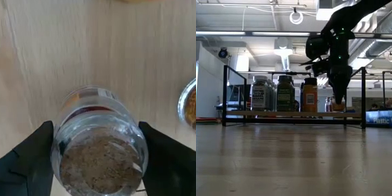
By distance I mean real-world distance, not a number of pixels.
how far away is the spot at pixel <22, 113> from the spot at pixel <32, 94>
approximately 0.020 m
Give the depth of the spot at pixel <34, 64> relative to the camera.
approximately 0.167 m
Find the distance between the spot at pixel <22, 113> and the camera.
approximately 0.179 m
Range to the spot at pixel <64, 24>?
approximately 0.161 m
